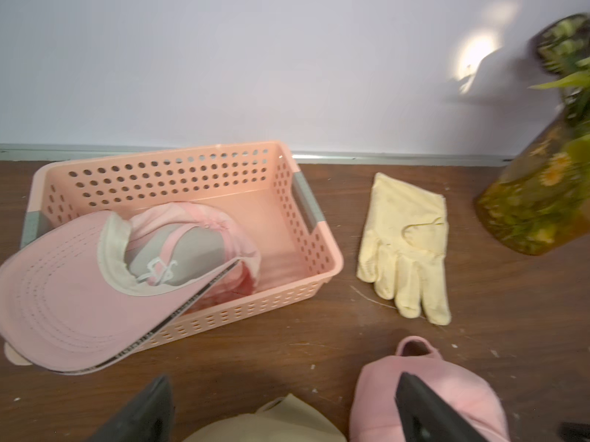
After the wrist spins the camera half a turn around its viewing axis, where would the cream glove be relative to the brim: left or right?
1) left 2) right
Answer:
1
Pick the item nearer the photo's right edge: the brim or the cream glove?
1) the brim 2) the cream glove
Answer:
2
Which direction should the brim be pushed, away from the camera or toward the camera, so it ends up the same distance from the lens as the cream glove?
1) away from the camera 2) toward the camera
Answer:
1
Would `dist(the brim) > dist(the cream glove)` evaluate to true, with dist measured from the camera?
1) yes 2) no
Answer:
2
